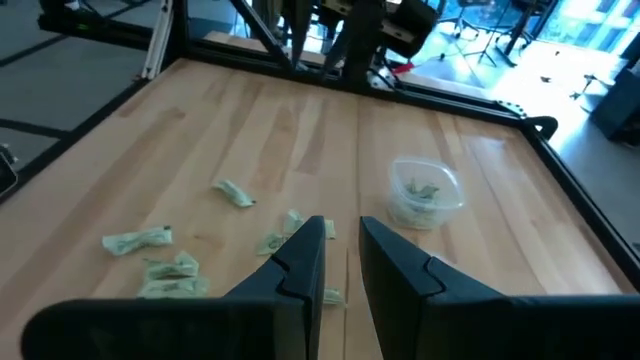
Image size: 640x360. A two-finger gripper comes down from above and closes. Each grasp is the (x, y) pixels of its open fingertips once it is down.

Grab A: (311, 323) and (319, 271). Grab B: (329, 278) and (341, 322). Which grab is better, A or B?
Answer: B

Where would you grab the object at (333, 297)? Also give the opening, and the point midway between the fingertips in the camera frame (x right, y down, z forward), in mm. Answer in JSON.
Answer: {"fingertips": [[335, 317], [336, 284]], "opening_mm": 35, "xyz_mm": [18, 116, 311]}

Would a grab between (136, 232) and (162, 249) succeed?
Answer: No

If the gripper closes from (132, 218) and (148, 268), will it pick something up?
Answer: No

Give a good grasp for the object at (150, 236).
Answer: [[117, 224], [137, 269]]

